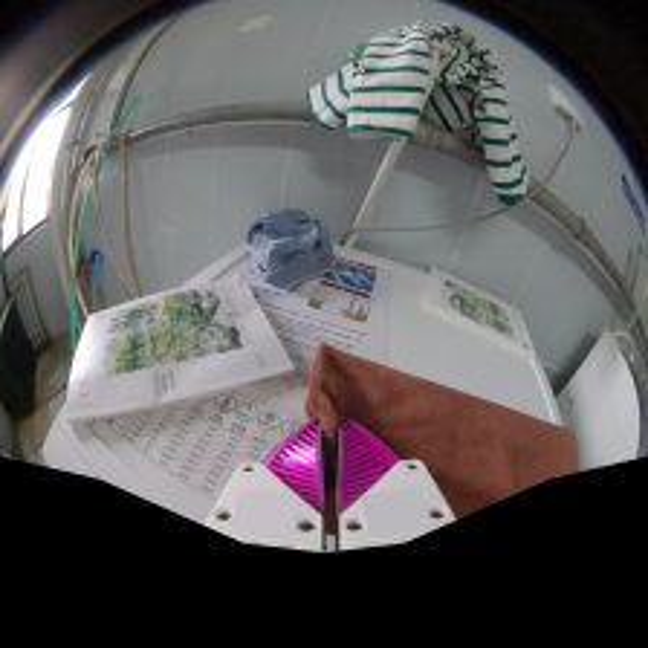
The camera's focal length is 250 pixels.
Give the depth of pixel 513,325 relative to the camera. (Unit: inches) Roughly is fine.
15 inches
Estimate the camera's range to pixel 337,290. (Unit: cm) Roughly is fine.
37 centimeters
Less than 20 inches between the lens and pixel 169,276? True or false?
false
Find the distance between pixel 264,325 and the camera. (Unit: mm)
262 millimeters
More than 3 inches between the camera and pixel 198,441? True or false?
true
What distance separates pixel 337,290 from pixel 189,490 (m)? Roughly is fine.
0.31 meters
